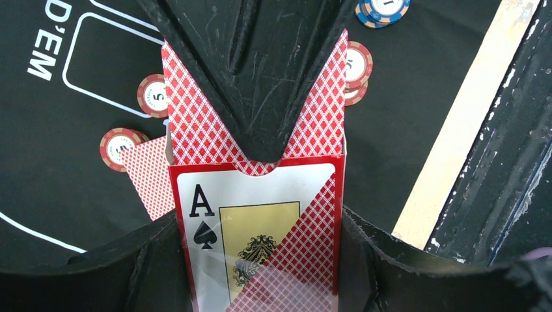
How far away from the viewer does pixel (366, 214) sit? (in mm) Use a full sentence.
The photo places pixel (366, 214) at a depth of 273 mm.
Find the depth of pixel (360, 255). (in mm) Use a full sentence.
The scene depth at pixel (360, 255) is 88 mm.
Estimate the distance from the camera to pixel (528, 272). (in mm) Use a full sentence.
The range from the camera to pixel (528, 272) is 36 mm.
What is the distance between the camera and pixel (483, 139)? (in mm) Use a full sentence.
Pixel (483, 139) sits 261 mm from the camera.
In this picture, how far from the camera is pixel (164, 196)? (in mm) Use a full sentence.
Measured from the camera, pixel (164, 196) is 260 mm away.
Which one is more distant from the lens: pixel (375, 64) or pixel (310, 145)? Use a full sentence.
Depth comparison of pixel (375, 64) and pixel (310, 145): the farther is pixel (375, 64).
